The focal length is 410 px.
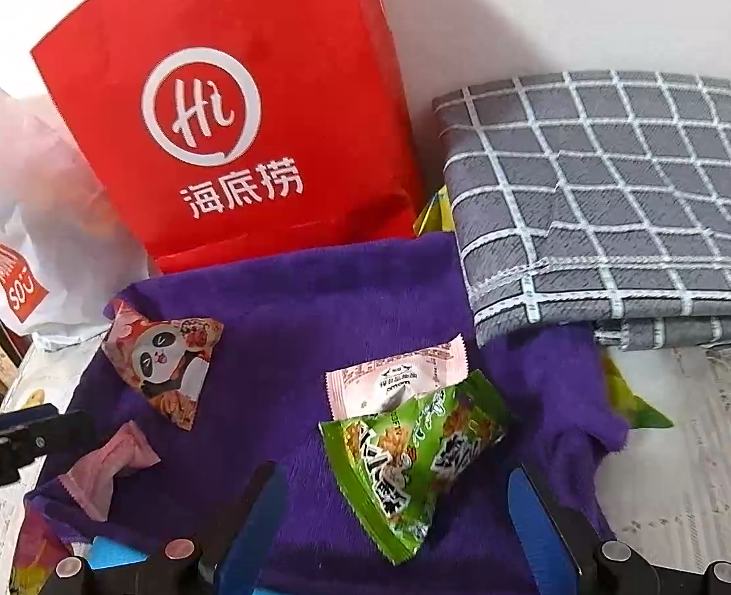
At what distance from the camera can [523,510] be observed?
8.8cm

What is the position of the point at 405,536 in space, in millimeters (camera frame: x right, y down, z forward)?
(15, 95, 142)

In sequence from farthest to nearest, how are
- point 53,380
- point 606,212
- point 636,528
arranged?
1. point 53,380
2. point 606,212
3. point 636,528

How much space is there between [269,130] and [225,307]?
0.139 metres

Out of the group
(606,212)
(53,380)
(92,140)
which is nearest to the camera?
(606,212)

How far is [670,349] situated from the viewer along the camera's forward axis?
0.616 ft

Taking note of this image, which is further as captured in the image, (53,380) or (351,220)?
(53,380)

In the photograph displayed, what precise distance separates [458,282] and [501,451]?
107 millimetres

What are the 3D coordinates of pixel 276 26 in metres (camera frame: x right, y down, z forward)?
(-0.051, -0.152, 0.184)

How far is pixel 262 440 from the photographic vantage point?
21.5cm

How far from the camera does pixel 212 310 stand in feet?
1.001

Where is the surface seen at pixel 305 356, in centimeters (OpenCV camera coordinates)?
(-3.8, 3.7, 25.2)

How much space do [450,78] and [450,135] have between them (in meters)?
0.076

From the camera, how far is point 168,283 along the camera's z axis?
31.3 cm

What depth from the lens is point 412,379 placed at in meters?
0.193

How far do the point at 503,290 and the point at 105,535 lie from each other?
0.228m

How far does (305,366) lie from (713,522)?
247 millimetres

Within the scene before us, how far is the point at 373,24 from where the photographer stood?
197 millimetres

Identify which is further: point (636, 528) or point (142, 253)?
point (142, 253)

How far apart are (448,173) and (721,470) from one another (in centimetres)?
24.0

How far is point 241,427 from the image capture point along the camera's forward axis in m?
0.226

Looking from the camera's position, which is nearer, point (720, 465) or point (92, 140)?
point (720, 465)

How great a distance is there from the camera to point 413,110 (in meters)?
0.329
